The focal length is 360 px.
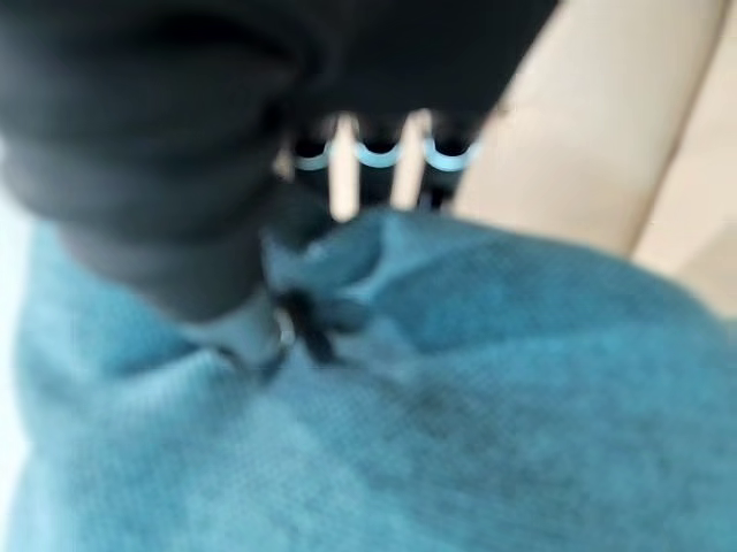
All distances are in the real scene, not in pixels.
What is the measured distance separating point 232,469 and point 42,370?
60 mm

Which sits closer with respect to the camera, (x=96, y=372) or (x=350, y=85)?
(x=350, y=85)

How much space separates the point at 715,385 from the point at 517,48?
0.328ft

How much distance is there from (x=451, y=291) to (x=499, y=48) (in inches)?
2.22

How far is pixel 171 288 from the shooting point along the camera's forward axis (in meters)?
0.067

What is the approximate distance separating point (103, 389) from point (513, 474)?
10.8cm

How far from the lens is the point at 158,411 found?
0.310 feet

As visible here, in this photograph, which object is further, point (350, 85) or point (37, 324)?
point (37, 324)

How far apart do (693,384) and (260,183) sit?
0.118 m

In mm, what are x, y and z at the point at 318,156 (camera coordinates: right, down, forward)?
(-11, -44, 118)

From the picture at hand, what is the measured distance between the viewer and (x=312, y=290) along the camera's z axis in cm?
10.9

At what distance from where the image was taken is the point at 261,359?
0.095 m

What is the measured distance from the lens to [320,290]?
0.108 m

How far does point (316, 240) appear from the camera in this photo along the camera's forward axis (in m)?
0.117

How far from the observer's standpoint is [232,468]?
9.0cm

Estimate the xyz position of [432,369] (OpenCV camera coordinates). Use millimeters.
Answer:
(22, 20, 96)

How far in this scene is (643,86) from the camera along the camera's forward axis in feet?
1.453

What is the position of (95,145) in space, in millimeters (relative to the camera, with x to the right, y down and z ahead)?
(-33, -19, 47)

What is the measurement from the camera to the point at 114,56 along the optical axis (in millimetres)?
40

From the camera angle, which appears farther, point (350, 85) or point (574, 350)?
point (574, 350)

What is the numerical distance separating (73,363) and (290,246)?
0.067m
